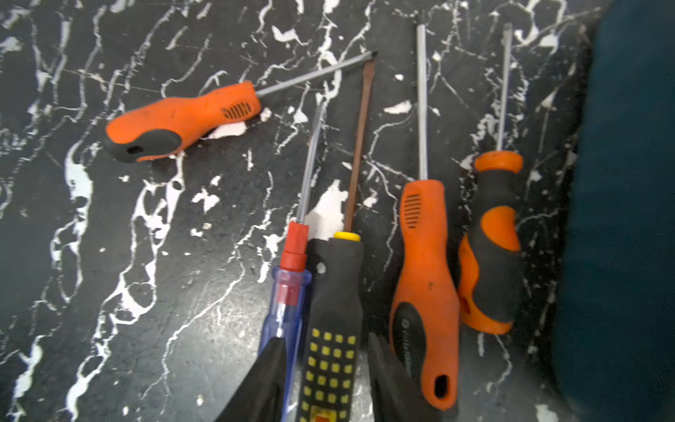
When swapping the long screwdriver at (158, 129) and the dark-handled screwdriver at (490, 261), which object travels toward the left of the frame: the dark-handled screwdriver at (490, 261) or the long screwdriver at (158, 129)? -> The dark-handled screwdriver
If a strip of tape covers one side edge of the picture far enough to hide the dark-handled screwdriver at (490, 261) but not the long screwdriver at (158, 129), which edge is it on: right or left? -> Right
